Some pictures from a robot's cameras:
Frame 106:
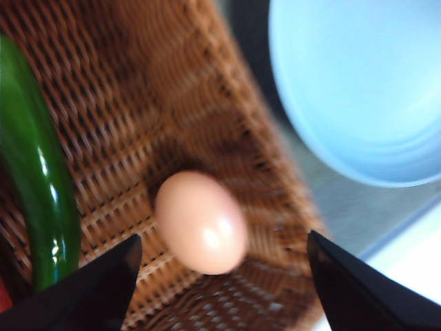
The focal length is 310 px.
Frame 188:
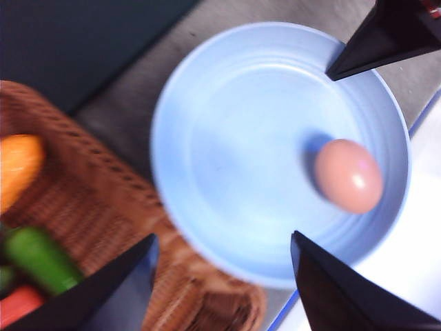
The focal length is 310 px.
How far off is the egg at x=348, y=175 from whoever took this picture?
About 24 cm.
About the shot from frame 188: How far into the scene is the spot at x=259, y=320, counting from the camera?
About 25 cm.
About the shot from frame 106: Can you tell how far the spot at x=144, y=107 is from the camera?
About 19 cm.
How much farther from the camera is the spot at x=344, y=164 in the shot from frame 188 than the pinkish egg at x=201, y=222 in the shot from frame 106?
8 cm.
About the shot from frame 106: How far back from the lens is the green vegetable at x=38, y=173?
About 14 cm.
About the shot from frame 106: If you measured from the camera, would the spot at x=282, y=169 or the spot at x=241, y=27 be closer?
The spot at x=282, y=169.
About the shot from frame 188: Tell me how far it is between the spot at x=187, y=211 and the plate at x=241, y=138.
About 8 cm.
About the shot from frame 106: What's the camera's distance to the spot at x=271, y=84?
About 23 cm.
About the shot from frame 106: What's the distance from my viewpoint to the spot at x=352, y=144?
About 25 cm.
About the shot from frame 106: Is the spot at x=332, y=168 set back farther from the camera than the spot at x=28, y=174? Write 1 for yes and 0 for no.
1
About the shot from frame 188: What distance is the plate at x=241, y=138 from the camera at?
About 27 cm.
